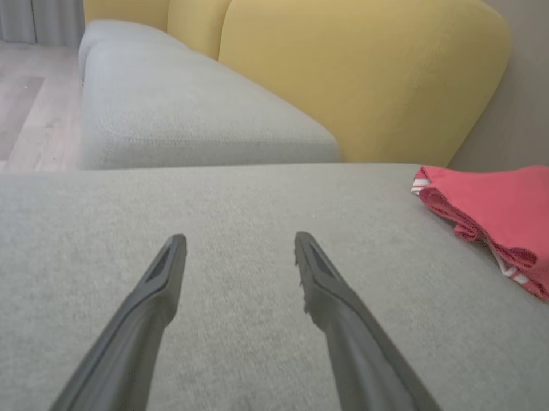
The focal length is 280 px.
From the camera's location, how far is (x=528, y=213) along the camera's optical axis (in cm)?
29.6

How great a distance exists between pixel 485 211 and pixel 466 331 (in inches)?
5.90

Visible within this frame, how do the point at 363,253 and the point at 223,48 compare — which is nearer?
the point at 363,253

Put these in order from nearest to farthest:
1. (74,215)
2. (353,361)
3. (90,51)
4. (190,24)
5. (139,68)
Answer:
1. (353,361)
2. (74,215)
3. (139,68)
4. (90,51)
5. (190,24)

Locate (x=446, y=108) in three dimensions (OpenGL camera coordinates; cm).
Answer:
(38.1, 21.6, -67.5)

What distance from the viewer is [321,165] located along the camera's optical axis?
0.422 m

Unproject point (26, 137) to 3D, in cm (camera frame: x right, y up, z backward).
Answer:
(-97.7, 27.5, -98.0)

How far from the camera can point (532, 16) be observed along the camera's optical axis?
0.651 meters

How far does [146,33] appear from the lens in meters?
1.582

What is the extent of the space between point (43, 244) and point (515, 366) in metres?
0.316

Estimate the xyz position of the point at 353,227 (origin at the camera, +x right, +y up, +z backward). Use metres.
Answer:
(0.072, -0.021, -0.270)

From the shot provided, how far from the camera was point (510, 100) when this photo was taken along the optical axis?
70.9cm

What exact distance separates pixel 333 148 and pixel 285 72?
1.366ft

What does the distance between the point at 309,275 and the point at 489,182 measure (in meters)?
0.352

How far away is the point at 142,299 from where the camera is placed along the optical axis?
70 millimetres

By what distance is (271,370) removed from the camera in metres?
0.136

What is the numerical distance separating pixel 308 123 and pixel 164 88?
348 mm

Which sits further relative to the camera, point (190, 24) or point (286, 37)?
point (190, 24)

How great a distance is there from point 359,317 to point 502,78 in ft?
2.936

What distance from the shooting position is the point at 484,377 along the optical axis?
170 mm

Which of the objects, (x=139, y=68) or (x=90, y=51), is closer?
(x=139, y=68)

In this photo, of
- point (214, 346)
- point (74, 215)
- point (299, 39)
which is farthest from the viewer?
point (299, 39)

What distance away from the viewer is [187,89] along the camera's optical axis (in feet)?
2.062
